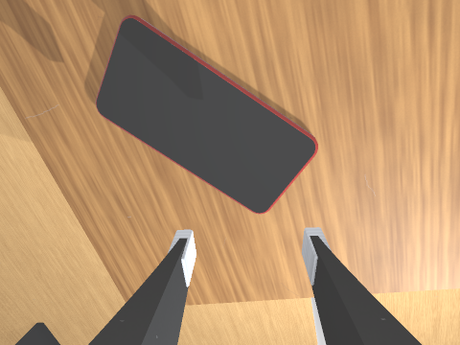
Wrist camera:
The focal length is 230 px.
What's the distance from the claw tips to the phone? 0.087 m.
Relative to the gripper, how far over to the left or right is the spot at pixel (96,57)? Left by 0.106 m.
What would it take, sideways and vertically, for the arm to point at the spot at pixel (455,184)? Right by 0.140 m, up by 0.009 m.
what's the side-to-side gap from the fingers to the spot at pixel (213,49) Left by 0.023 m.
